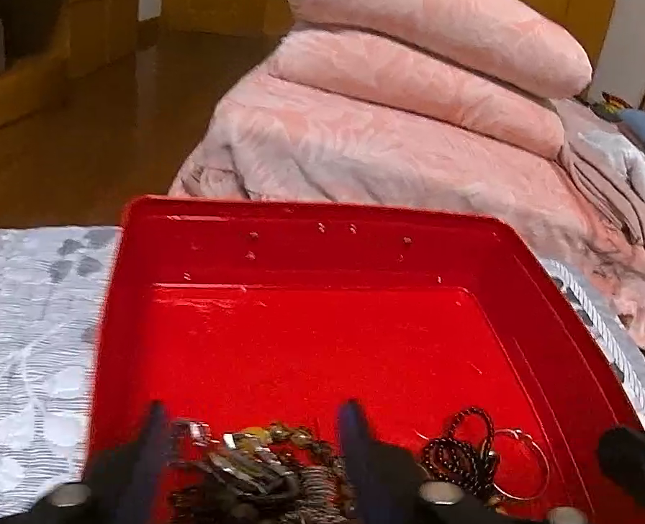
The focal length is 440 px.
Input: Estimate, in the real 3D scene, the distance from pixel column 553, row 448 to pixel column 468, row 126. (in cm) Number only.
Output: 73.3
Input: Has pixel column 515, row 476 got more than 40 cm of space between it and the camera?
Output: no
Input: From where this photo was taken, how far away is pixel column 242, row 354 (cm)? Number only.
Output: 24.3
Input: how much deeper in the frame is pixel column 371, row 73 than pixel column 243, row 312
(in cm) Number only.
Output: 51.1
